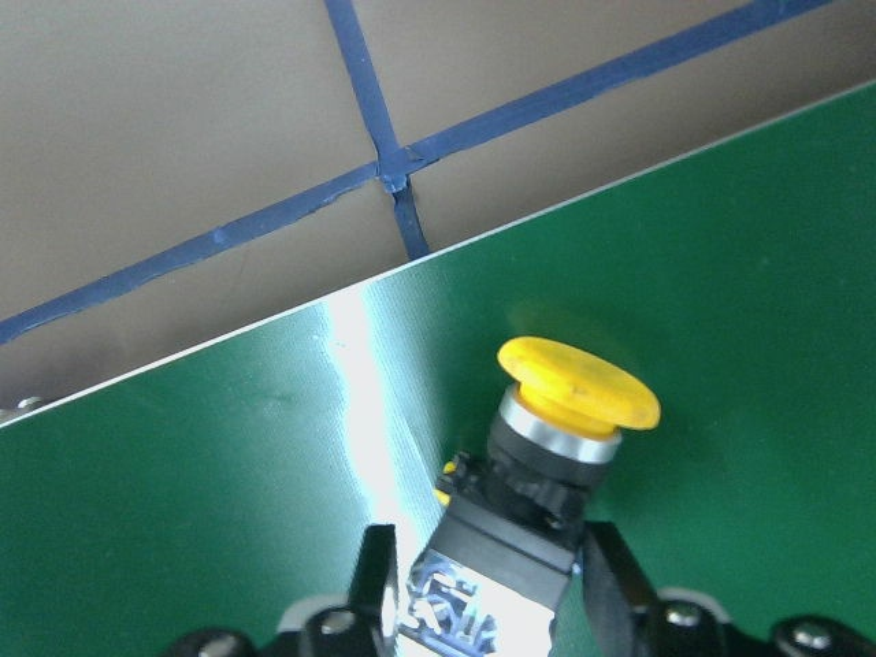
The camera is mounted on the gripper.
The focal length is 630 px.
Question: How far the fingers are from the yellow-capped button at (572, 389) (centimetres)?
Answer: The gap is 5.0 cm.

